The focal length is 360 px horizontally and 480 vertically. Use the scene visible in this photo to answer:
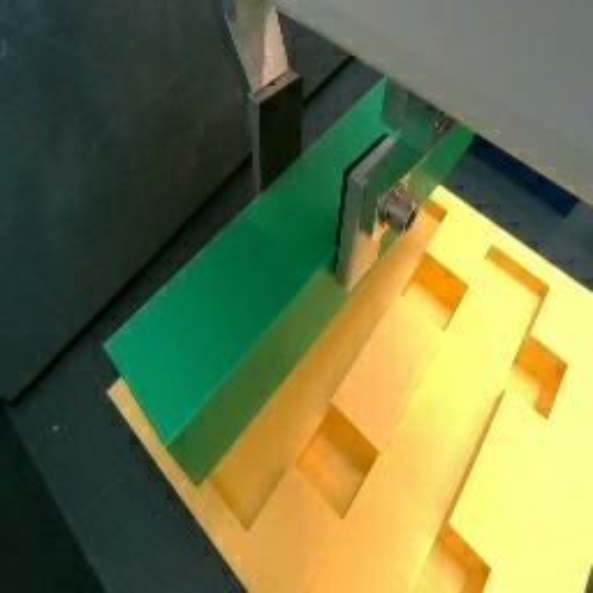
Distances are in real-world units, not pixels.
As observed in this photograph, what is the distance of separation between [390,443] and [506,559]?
0.07 metres

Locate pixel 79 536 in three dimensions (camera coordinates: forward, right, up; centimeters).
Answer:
(22.3, -13.0, -11.1)

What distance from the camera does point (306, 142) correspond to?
360 mm

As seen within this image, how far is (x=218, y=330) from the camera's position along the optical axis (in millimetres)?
117

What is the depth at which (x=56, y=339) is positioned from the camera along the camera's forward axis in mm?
264

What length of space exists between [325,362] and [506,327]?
117 millimetres

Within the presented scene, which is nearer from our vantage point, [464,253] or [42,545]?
[42,545]

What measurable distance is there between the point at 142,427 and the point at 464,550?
0.568 feet

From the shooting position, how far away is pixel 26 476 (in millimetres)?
225

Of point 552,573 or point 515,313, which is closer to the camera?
point 552,573

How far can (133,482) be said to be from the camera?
0.772 feet

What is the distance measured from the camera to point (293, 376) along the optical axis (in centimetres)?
21.8

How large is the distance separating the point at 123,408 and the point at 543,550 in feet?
0.72

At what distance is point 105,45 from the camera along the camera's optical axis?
26.8 centimetres

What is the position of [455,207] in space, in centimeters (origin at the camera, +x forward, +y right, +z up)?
(25.6, 11.7, 4.9)

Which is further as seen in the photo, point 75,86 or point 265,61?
point 75,86

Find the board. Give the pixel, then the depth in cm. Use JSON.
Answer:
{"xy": [429, 455], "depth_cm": 19.8}

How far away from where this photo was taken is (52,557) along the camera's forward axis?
19.8 cm

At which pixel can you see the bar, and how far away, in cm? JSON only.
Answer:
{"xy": [274, 279], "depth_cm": 12.7}
